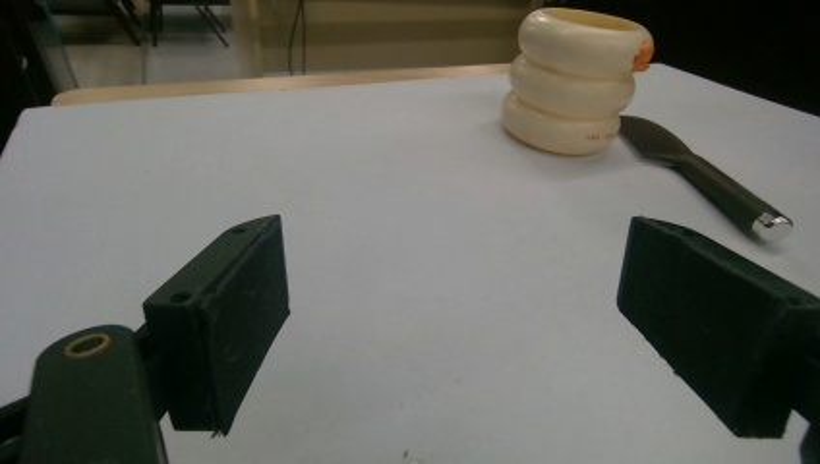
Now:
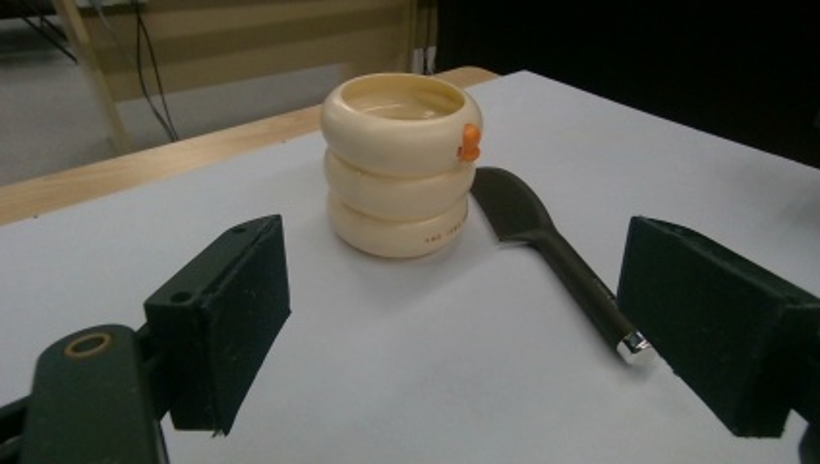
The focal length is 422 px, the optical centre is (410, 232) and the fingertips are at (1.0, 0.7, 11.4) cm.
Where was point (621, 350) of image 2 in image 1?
[756, 227]
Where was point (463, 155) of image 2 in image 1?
[637, 64]
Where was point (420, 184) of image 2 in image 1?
[593, 87]
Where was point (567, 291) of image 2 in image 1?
[702, 195]
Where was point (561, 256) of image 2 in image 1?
[700, 169]
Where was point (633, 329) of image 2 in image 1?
[768, 212]
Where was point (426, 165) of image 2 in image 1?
[606, 66]
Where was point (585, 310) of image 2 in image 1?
[718, 206]
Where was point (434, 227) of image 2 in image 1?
[595, 128]
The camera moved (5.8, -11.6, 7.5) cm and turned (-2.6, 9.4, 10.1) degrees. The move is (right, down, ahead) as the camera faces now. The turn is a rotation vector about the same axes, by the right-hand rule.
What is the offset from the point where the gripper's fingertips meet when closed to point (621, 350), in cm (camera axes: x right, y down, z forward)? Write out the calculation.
Match in image 1: (756, 227)
Lens distortion: small
With the camera's turn undone = (756, 227) rotated by (2.6, -9.4, -10.1) degrees = (648, 161)
Shift in y = 161 - 350 = -189 px
Pixels from centre = 161 - 232 = -71 px
Depth = (focal length × move down - pixels from centre × move ahead) / shift = (422 × (-11.6) - (-71) × 7.5) / (-189) = (-4895.2 - (-532.5)) / (-189) = -4362.7 / (-189) = 23.1 cm
Right of the camera ≈ 11.7 cm
Down from the camera ≈ 6.5 cm
Offset = (right, down, depth) - fingertips = (11.7, 6.5, 23.1) - (1.0, 0.7, 11.4) = (10.7, 5.8, 11.7) cm
Between the fingers? no
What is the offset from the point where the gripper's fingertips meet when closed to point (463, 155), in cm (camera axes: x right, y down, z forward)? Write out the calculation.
Match in image 1: (637, 64)
Lens distortion: small
With the camera's turn undone = (637, 64) rotated by (2.6, -9.4, -10.1) degrees = (526, 23)
Shift in y = 23 - 155 = -132 px
Pixels from centre = 23 - 232 = -209 px
Depth = (focal length × move down - pixels from centre × move ahead) / shift = (422 × (-11.6) - (-209) × 7.5) / (-132) = (-4895.2 - (-1567.5)) / (-132) = -3327.7 / (-132) = 25.2 cm
Right of the camera = (x - centre x) × depth / focal length = (463 - 410) × 25.2 / 422 = 3.2 cm
Down from the camera = (y - centre y) × depth / focal length = (155 - 232) × 25.2 / 422 = -4.6 cm
Offset = (right, down, depth) - fingertips = (3.2, -4.6, 25.2) - (1.0, 0.7, 11.4) = (2.2, -5.3, 13.8) cm
Between the fingers? no
